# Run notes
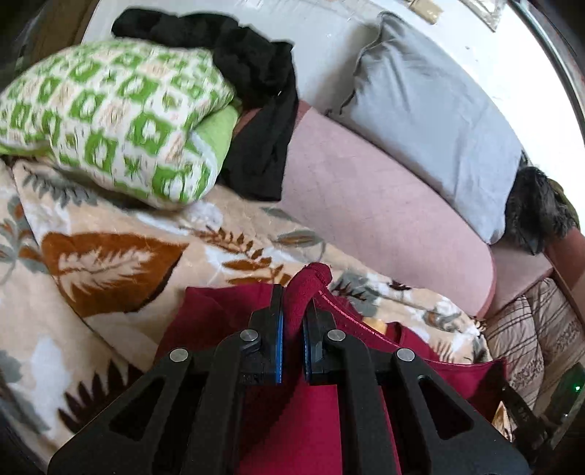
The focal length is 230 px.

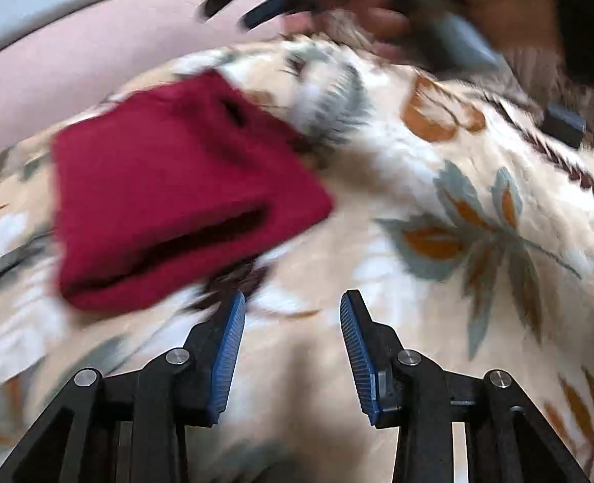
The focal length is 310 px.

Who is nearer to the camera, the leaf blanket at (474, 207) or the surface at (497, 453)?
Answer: Closer: the surface at (497, 453)
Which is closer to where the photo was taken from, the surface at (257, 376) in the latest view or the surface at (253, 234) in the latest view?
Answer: It's the surface at (257, 376) in the latest view.
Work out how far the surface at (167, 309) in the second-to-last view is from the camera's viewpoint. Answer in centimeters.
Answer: Close to 17.8 cm.
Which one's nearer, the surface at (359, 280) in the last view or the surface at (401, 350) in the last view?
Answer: Going with the surface at (401, 350) in the last view.
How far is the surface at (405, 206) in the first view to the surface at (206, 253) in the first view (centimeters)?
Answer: Straight line: 32.2 cm.
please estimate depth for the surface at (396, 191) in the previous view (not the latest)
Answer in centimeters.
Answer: About 35.2 cm.
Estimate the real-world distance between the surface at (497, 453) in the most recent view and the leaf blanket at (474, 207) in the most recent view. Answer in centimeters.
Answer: approx 20.8 cm
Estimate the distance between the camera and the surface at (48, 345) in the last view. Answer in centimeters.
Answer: The camera is 14.1 cm from the surface at (48, 345) in the last view.
